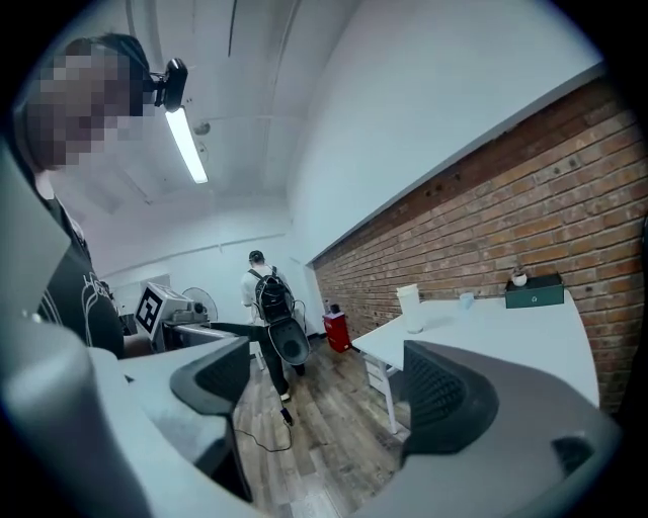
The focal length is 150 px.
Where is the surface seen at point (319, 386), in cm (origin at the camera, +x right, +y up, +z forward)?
(-4.9, -127.4, 128.4)

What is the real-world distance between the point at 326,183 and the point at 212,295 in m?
2.486

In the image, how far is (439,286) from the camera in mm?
771

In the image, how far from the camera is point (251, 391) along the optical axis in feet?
4.393

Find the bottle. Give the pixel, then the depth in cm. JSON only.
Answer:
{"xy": [409, 308], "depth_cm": 53.8}

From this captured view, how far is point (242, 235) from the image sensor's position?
8.477 feet

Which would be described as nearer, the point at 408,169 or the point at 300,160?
the point at 408,169

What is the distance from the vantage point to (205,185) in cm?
215.0

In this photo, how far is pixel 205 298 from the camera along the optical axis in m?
2.081

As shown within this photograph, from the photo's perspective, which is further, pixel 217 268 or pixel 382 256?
pixel 217 268

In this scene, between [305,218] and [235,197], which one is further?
[235,197]

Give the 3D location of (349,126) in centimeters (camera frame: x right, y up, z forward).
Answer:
(19.9, 104.9, 96.2)

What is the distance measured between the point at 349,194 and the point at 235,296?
94.27 inches

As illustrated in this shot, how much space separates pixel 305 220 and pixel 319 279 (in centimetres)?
105.9

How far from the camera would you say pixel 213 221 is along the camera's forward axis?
241.3 centimetres

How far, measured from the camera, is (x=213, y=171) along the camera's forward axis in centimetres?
192.3

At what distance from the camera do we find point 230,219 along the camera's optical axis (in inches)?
99.98

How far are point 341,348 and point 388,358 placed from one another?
1773 mm
